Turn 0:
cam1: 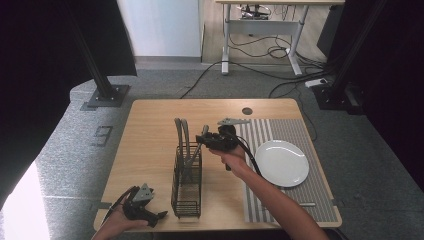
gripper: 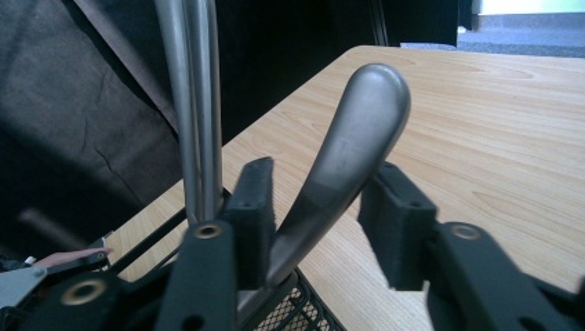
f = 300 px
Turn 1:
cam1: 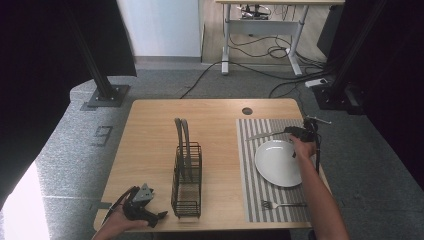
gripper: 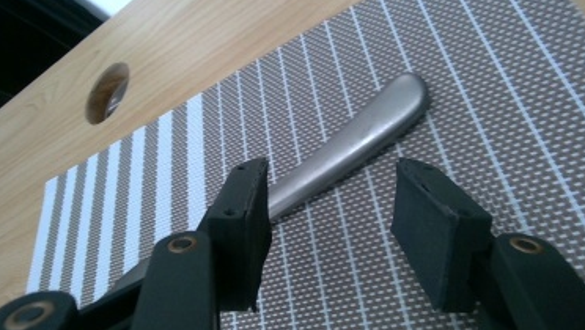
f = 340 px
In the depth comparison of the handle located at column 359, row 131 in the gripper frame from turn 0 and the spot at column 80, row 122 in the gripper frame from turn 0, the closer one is the handle located at column 359, row 131 in the gripper frame from turn 0.
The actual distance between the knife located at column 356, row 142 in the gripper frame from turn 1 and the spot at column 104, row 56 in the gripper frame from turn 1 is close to 23.9 centimeters.
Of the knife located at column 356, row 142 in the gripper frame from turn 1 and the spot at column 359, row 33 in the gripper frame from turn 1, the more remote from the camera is the spot at column 359, row 33 in the gripper frame from turn 1.
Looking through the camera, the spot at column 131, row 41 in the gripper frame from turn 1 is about 25.4 centimeters away.
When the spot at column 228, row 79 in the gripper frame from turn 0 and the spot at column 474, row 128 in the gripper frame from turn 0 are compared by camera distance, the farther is the spot at column 228, row 79 in the gripper frame from turn 0.
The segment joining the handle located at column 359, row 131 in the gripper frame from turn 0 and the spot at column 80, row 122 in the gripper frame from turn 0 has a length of 113.6 centimeters.
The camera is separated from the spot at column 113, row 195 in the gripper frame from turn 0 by 108.2 centimeters.
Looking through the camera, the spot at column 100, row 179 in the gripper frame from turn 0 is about 104.1 centimeters away.
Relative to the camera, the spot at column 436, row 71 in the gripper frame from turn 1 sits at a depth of 12.0 centimeters.
